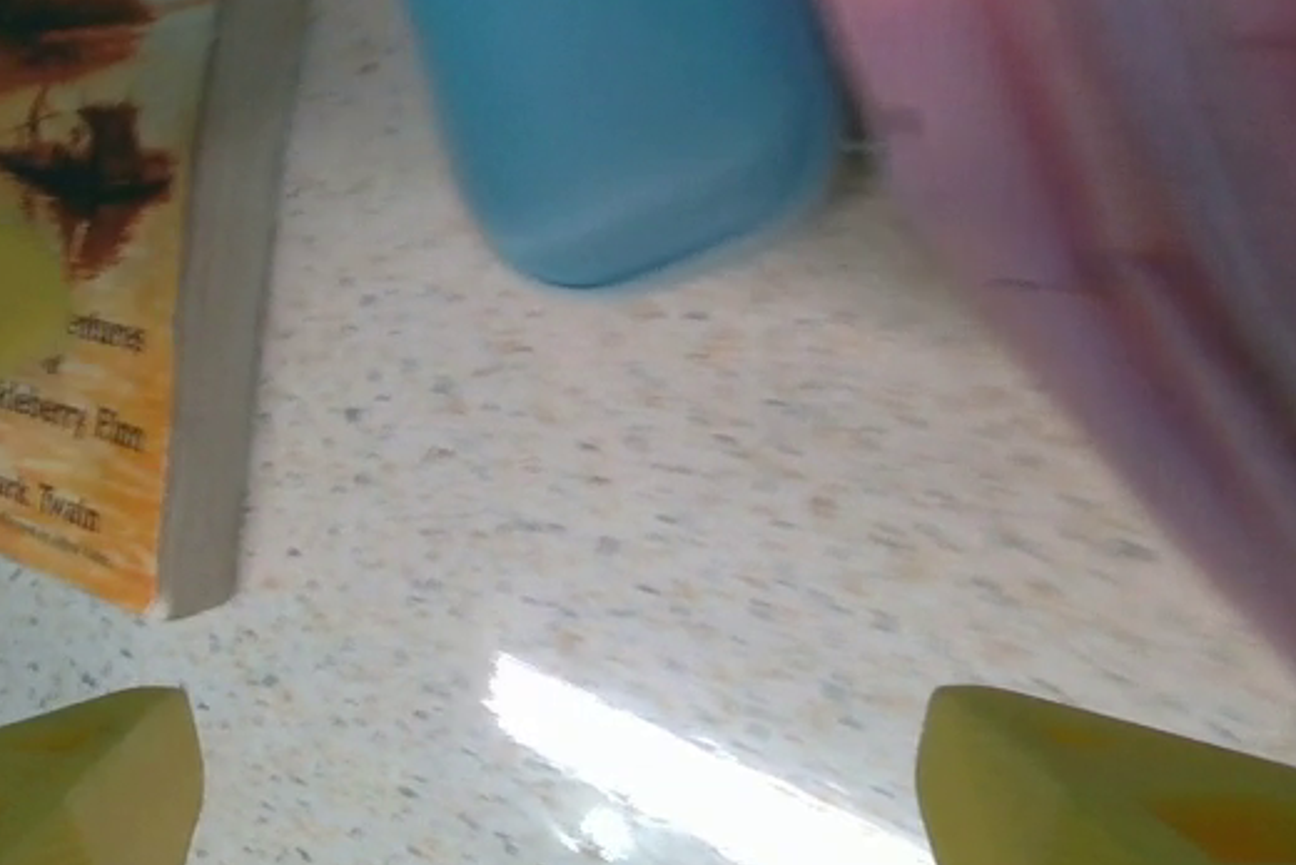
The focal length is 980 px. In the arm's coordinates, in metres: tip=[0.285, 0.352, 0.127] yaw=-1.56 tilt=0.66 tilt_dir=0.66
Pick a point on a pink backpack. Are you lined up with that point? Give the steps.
Pink backpack: pixel (1087, 140)
Going straight down, the gripper lands at: (795, 567)
Offset right in the image ≈ 0.051 m
Offset up in the image ≈ 0.066 m
Image right, in the arm's axes = (cos(yaw), sin(yaw)) = (cos(-1.56), sin(-1.56)) = (0.011, -1.000)
Image up, in the arm's axes = (-sin(yaw), cos(yaw)) = (1.000, 0.011)
Move = offset right × image right + offset up × image up = 0.051 × (0.011, -1.000) + 0.066 × (1.000, 0.011) = (0.067, -0.050) m
New position = tip + move = (0.285, 0.352) + (0.067, -0.050) = (0.352, 0.302) m
Distance to move = √(0.067² + (-0.050)²) = 0.084 m
Lined up (within 0.02 m)? 0.084 ≥ 0.02, so no
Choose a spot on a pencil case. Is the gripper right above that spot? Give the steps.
Pencil case: pixel (589, 16)
Going straight down, the gripper lands at: (795, 567)
Offset right in the image ≈ -0.024 m
Offset up in the image ≈ 0.100 m
Image right, in the arm's axes = (cos(yaw), sin(yaw)) = (cos(-1.56), sin(-1.56)) = (0.011, -1.000)
Image up, in the arm's axes = (-sin(yaw), cos(yaw)) = (1.000, 0.011)
Move = offset right × image right + offset up × image up = -0.024 × (0.011, -1.000) + 0.100 × (1.000, 0.011) = (0.100, 0.025) m
New position = tip + move = (0.285, 0.352) + (0.100, 0.025) = (0.385, 0.377) m
Distance to move = √(0.100² + 0.025²) = 0.103 m
Lined up (within 0.02 m)? 0.103 ≥ 0.02, so no
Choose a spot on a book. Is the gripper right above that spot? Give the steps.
Book: pixel (118, 265)
Going straight down, the gripper lands at: (795, 567)
Offset right in the image ≈ -0.160 m
Offset up in the image ≈ 0.071 m
Image right, in the arm's axes = (cos(yaw), sin(yaw)) = (cos(-1.56), sin(-1.56)) = (0.011, -1.000)
Image up, in the arm's axes = (-sin(yaw), cos(yaw)) = (1.000, 0.011)
Move = offset right × image right + offset up × image up = -0.160 × (0.011, -1.000) + 0.071 × (1.000, 0.011) = (0.069, 0.161) m
New position = tip + move = (0.285, 0.352) + (0.069, 0.161) = (0.354, 0.513) m
Distance to move = √(0.069² + 0.161²) = 0.175 m
Lined up (within 0.02 m)? 0.175 ≥ 0.02, so no
